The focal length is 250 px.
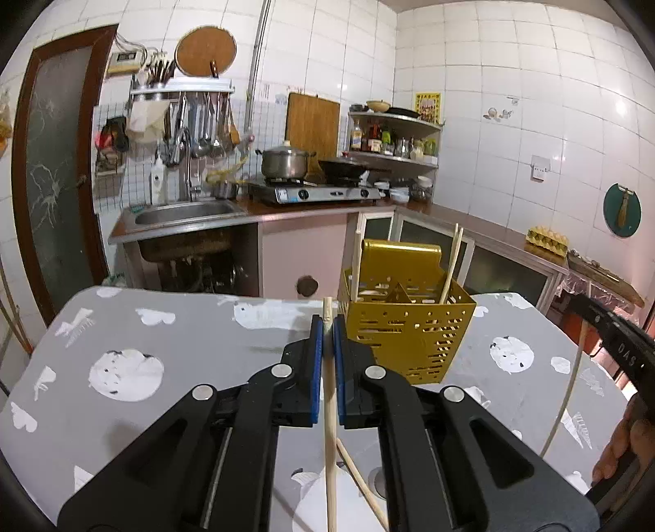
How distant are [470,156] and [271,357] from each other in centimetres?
192.4

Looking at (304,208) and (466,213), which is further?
(466,213)

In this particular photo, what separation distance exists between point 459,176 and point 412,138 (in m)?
0.48

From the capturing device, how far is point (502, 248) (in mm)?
1049

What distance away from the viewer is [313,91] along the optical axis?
1488 millimetres

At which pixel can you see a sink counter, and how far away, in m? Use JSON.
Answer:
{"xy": [184, 213], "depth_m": 0.978}

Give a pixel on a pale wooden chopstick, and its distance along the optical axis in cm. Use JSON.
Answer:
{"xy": [330, 430], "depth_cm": 10.0}

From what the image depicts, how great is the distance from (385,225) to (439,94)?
1266 millimetres

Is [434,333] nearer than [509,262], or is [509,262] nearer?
[434,333]

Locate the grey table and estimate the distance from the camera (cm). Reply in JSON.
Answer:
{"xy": [184, 339], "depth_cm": 31.6}

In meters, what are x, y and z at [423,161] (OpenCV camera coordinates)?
(0.737, -0.756, 1.736)

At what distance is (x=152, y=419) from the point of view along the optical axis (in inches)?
7.33

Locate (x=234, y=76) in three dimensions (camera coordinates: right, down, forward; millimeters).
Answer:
(-548, -1087, 1130)

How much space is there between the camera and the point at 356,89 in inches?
66.43

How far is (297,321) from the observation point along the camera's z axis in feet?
1.28

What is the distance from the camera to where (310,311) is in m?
0.42

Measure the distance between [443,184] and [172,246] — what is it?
1.88 metres

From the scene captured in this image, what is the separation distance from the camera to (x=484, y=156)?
1.48 m

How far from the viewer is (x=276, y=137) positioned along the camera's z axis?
4.835 ft

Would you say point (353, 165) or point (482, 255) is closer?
point (482, 255)

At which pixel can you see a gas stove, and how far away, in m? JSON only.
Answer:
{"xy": [315, 192], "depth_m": 1.208}

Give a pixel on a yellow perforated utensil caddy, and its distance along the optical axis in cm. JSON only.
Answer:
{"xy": [405, 339], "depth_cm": 26.1}
